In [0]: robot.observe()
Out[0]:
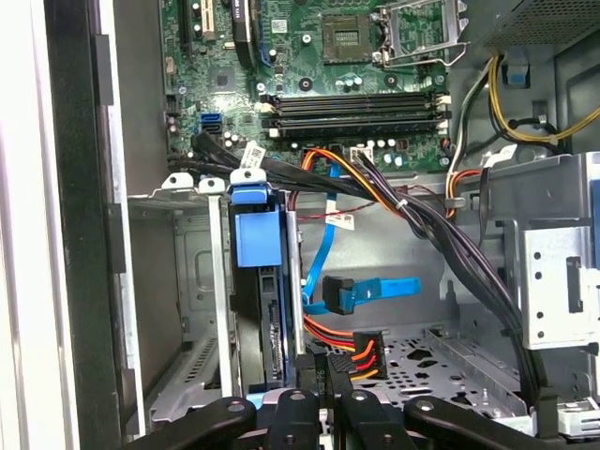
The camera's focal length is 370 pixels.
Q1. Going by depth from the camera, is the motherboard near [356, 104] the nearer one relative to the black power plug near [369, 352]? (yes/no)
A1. No.

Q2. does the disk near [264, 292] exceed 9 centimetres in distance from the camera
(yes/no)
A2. Yes.

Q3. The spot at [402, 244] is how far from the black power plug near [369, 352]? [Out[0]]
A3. About 17.4 centimetres.

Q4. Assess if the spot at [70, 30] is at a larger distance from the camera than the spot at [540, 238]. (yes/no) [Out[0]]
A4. No.

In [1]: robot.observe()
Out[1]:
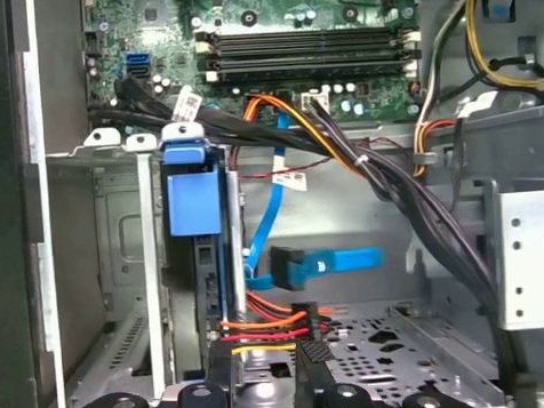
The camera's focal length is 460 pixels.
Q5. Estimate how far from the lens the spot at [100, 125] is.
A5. About 30.9 centimetres.

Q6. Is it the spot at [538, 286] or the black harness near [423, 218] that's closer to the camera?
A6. The spot at [538, 286].

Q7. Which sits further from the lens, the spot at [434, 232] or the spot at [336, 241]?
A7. The spot at [336, 241].

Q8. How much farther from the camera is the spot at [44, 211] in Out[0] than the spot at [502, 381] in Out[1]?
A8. 10.0 centimetres.

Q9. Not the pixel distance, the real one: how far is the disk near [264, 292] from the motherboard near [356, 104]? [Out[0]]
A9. About 19.8 centimetres.

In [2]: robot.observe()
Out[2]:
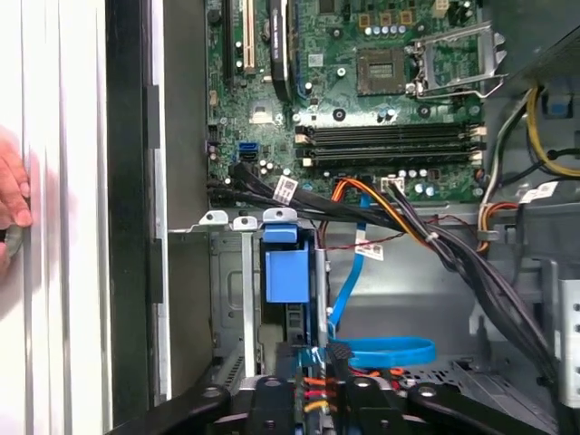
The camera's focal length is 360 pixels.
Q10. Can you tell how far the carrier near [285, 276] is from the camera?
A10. About 18.2 centimetres.

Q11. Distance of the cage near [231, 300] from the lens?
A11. About 33.8 centimetres.

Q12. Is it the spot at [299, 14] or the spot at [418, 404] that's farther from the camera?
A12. The spot at [299, 14].

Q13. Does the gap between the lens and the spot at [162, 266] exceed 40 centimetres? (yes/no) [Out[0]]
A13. No.

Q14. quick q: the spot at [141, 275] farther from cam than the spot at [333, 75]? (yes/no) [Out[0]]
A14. No.

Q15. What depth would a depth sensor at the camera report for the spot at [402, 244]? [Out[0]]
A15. About 34.6 centimetres.

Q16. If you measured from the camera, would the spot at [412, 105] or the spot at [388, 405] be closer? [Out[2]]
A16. The spot at [388, 405].

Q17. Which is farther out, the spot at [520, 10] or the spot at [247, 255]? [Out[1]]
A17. The spot at [520, 10].

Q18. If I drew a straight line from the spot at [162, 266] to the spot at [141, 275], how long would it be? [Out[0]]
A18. About 5.3 centimetres.

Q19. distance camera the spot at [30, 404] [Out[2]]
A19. About 35.8 centimetres.

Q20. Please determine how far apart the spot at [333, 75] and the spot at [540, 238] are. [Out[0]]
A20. About 21.4 centimetres.

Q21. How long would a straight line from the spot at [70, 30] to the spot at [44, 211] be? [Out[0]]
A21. About 22.8 centimetres.

